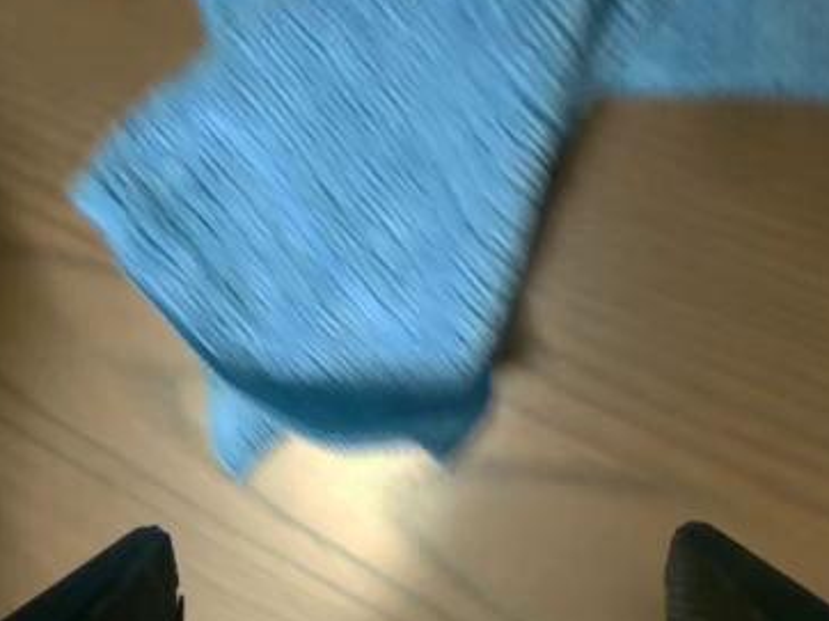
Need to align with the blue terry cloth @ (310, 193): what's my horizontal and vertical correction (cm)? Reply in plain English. Move the gripper 2.9 cm to the left and 1.5 cm up.
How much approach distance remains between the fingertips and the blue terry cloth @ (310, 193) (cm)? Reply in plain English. Close to 12.7 cm.
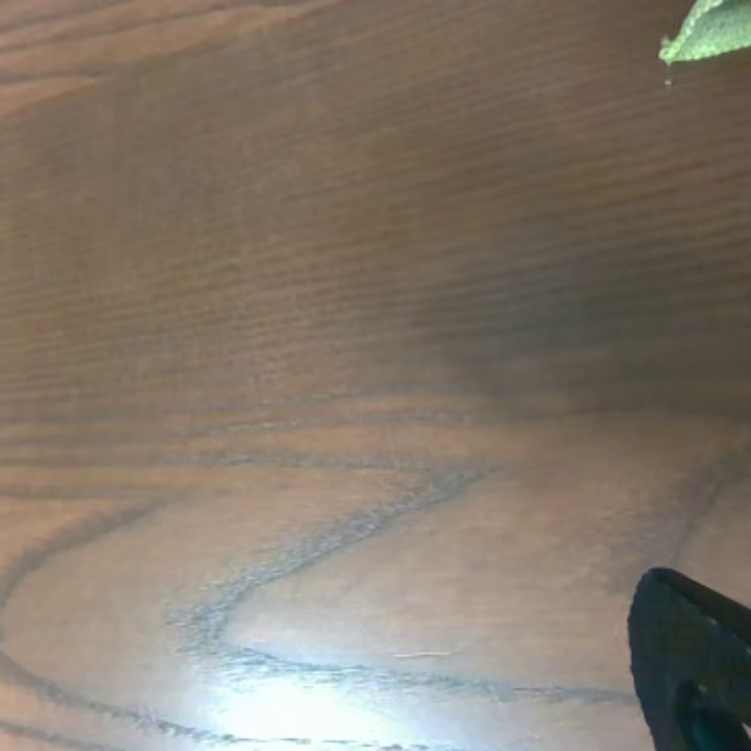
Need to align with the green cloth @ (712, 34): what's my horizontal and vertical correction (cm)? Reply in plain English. Move the gripper 12.5 cm to the right and 8.0 cm up.
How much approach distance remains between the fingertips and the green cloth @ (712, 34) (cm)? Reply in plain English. Close to 15.5 cm.
